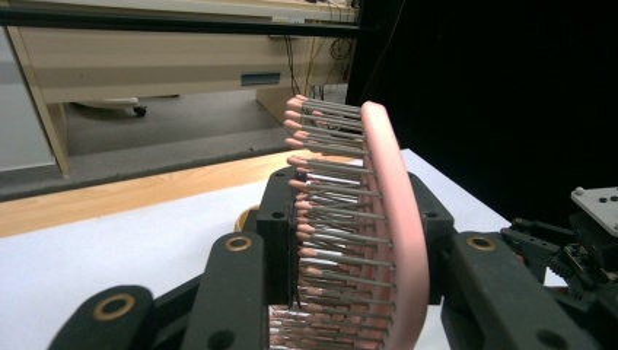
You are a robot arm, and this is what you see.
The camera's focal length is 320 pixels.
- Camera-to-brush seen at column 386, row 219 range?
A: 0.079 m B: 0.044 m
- A: 0.079 m
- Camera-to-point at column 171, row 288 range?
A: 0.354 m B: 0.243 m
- A: 0.354 m
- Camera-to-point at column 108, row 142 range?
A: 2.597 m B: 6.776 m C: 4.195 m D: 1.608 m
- D: 1.608 m
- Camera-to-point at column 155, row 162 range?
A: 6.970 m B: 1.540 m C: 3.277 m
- B: 1.540 m
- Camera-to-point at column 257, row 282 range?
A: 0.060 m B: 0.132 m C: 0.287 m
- A: 0.060 m
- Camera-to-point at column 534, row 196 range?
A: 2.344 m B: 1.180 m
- B: 1.180 m
